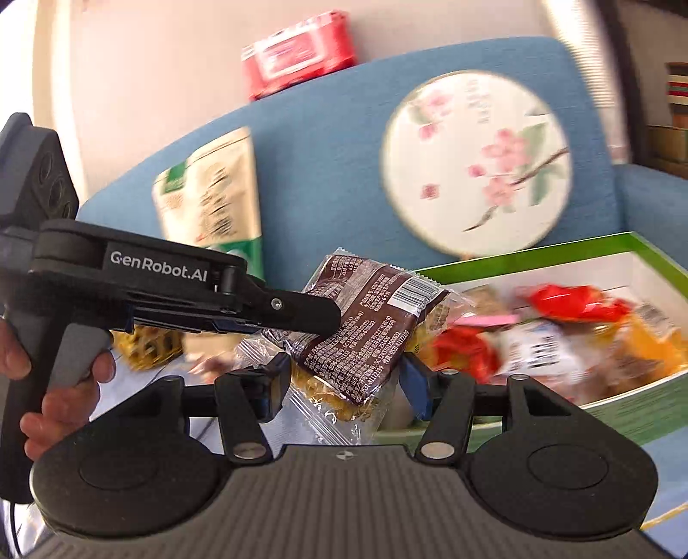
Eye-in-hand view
Operator: Measure how far the surface at (514, 200) and the surface at (455, 55) are from each other.
Robot: About 18.3 centimetres
Operator: Which of the surface at (128, 198) or the surface at (532, 126) is the shorter distance from the camera?
Robot: The surface at (532, 126)
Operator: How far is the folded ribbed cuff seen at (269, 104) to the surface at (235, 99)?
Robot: I can't spot any folded ribbed cuff.
Operator: Estimate the distance from the camera to the green box seen at (538, 254).
Robot: About 27.3 centimetres
